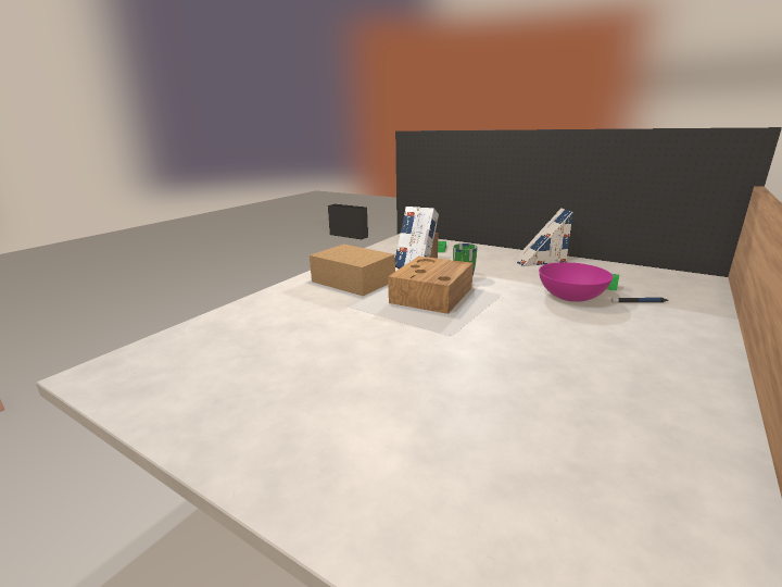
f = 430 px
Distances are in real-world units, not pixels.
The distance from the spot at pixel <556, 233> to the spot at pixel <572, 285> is 34 centimetres.
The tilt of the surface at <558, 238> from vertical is 1 deg.
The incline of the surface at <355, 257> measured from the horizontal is 0 deg.
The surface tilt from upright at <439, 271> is 89 deg.
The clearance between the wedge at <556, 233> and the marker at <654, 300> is 30 centimetres.
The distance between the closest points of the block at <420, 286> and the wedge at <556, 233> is 25 centimetres.
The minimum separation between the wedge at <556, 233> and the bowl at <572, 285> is 16 centimetres.
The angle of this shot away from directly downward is 68 deg.
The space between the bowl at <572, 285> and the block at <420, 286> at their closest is 16 centimetres.
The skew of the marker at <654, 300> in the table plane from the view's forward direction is 87 deg.
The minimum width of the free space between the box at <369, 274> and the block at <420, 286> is 5 centimetres.
